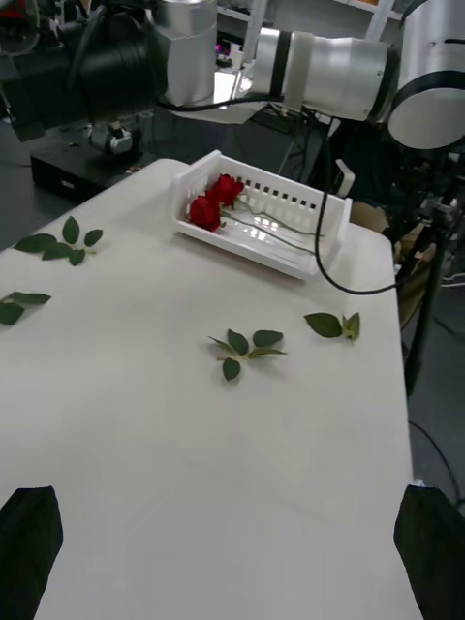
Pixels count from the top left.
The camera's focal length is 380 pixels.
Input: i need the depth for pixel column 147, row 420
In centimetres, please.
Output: approximately 47.6 cm
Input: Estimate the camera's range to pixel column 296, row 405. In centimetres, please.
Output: approximately 54.9 cm
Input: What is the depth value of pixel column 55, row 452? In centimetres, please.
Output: approximately 42.0 cm
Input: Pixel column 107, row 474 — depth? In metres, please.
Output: approximately 0.416 m
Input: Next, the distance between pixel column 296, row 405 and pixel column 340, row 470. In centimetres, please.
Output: approximately 10.4 cm
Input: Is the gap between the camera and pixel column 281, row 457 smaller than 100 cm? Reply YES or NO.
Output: YES
